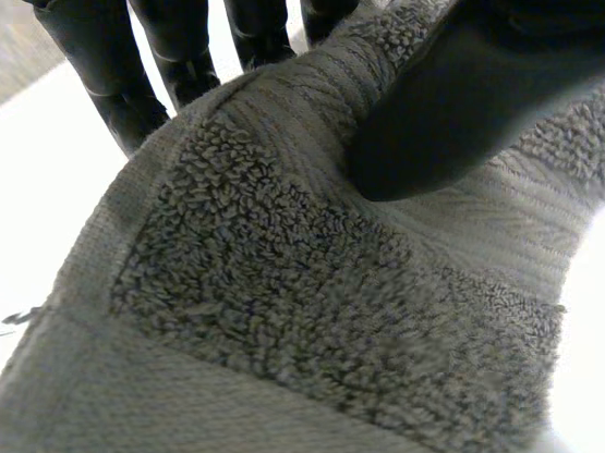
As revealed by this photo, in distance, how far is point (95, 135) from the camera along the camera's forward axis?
0.420m

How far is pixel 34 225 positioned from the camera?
1.206 ft

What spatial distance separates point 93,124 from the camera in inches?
17.09

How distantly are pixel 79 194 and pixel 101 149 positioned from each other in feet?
0.176

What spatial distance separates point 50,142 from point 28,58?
24.8cm

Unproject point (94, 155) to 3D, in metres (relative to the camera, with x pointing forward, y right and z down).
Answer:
(0.402, -0.195, -0.067)

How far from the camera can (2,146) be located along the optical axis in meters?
0.479

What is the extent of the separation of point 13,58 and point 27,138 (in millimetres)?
209

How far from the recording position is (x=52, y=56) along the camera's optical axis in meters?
0.610

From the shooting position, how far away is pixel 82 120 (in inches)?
17.62

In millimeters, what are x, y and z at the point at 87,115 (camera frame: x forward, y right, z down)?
(449, -225, -116)

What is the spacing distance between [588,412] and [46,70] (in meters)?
0.724

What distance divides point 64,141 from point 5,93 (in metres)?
0.267

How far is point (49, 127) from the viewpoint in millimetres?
464

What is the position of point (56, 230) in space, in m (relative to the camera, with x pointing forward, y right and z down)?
(0.358, -0.205, 0.003)

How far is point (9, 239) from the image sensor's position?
0.369m

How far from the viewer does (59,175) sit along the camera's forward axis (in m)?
0.397
